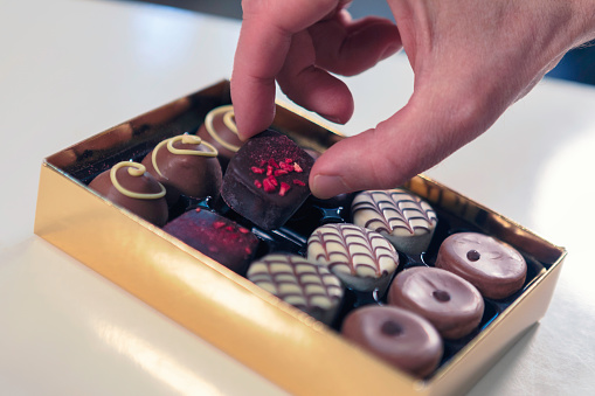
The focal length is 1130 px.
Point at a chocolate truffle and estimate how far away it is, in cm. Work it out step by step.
Position in the image: (268, 179)
Opposite edges: (250, 220), (286, 137)
Size in the image = √((286 − 250)² + (220 − 137)²) = 90 px
True size ≈ 2.9 cm
Depth = focal length × true size ÷ size in the image = 1130 × 2.9 ÷ 90 = 36.4 cm
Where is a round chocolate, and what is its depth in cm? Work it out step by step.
Position in the image: (395, 338)
Opposite edges: (346, 317), (441, 358)
Size in the image = √((441 − 346)² + (358 − 317)²) = 103 px
True size ≈ 2.8 cm
Depth = focal length × true size ÷ size in the image = 1130 × 2.8 ÷ 103 = 30.7 cm
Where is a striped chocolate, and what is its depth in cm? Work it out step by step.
Position in the image: (298, 284)
Opposite edges: (253, 262), (338, 303)
Size in the image = √((338 − 253)² + (303 − 262)²) = 94 px
True size ≈ 2.8 cm
Depth = focal length × true size ÷ size in the image = 1130 × 2.8 ÷ 94 = 33.7 cm
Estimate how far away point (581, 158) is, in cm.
46.4
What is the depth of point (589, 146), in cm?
47.5
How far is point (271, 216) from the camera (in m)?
0.36
